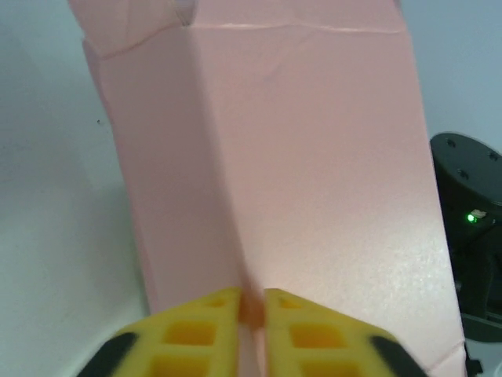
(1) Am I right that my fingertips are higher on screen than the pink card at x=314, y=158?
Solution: no
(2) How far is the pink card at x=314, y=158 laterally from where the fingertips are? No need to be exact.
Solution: right: 0.02 metres
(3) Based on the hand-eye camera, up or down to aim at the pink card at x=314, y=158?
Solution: up
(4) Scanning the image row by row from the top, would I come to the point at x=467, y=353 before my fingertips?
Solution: no
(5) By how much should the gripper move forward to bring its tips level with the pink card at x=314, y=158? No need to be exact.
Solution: 0.04 metres
